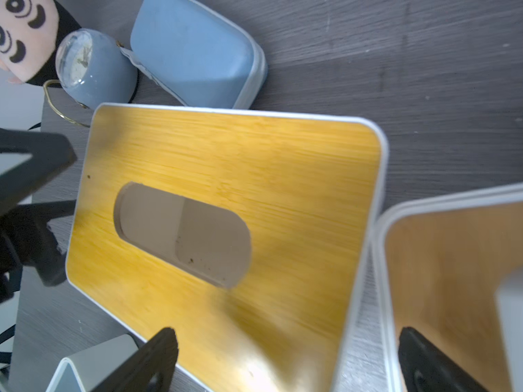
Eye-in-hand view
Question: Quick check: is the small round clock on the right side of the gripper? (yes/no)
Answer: no

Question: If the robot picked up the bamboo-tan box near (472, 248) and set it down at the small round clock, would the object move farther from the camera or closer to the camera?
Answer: farther

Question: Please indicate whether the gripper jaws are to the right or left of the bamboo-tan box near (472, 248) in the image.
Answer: left

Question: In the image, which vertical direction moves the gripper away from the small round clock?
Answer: down

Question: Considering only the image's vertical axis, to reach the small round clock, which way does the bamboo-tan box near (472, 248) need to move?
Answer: up

